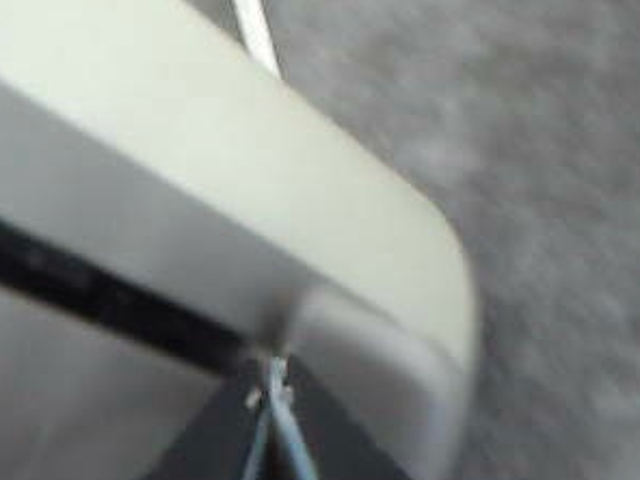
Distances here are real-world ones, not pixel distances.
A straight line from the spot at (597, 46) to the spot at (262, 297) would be 13 cm long.
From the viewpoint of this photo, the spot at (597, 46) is 23 cm away.
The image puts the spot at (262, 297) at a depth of 14 cm.
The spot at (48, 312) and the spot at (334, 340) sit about 5 cm from each other.
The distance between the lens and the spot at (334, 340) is 16 cm.
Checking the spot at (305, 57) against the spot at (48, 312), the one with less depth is the spot at (48, 312).
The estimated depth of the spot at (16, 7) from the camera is 11 cm.
